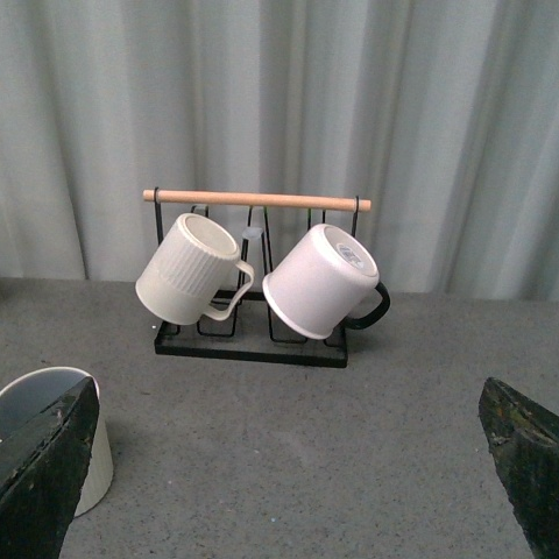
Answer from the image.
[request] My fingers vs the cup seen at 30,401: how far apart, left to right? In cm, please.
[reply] Left 18.2 cm.
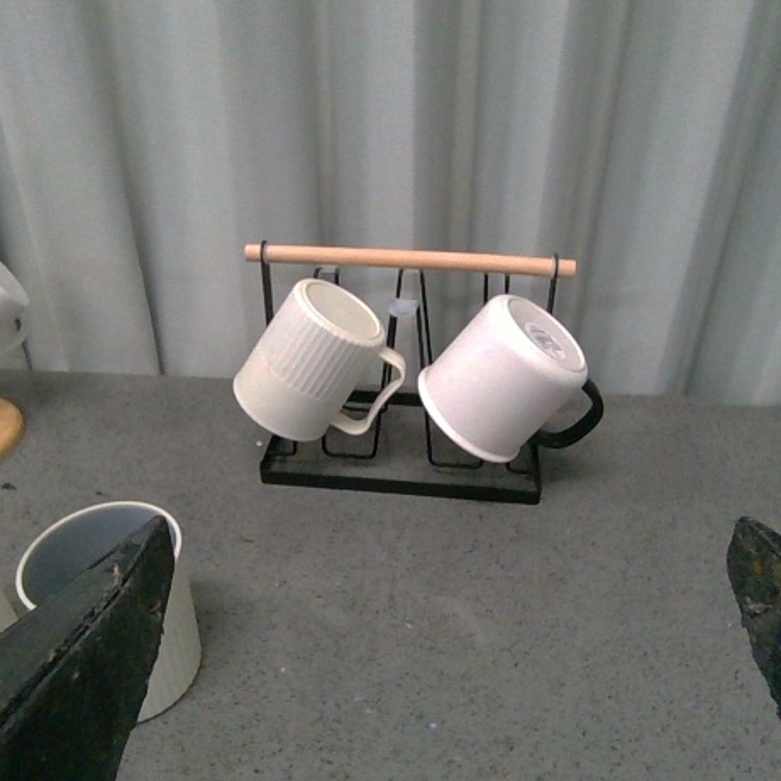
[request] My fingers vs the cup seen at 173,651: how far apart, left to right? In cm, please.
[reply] Left 12.2 cm.
